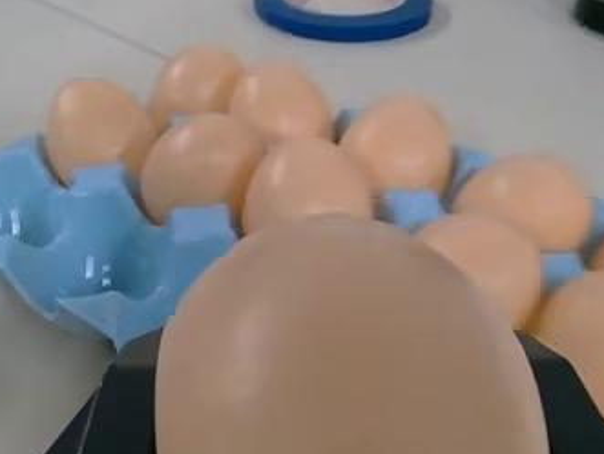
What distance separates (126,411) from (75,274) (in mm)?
171

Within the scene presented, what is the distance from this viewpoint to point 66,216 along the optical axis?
0.240 meters

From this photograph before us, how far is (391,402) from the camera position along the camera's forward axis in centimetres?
5.9

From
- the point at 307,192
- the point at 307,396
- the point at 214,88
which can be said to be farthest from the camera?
the point at 214,88

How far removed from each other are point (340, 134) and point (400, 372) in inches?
8.83

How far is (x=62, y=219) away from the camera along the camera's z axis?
25.3cm

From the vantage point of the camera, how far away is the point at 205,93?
289 mm

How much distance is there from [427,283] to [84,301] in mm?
154

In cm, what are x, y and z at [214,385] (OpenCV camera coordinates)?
(-0.8, 1.4, 6.2)

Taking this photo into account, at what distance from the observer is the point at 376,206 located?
9.16 inches

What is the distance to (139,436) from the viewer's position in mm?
65

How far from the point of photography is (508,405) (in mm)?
63

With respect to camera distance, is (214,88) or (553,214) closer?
(553,214)

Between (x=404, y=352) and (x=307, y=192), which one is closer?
(x=404, y=352)

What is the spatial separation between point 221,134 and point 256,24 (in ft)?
0.810

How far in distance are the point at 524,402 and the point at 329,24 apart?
1.306 feet

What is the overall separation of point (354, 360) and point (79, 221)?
7.59 inches

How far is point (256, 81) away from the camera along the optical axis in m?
0.276

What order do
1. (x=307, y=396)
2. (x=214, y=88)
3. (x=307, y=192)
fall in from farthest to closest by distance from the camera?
(x=214, y=88)
(x=307, y=192)
(x=307, y=396)

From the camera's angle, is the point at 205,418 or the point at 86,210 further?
the point at 86,210

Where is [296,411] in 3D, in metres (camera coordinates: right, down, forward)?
(0.000, 0.015, 0.059)

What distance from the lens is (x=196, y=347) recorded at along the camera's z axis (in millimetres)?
65

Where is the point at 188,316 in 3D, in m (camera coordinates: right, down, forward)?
(-0.011, 0.009, 0.070)
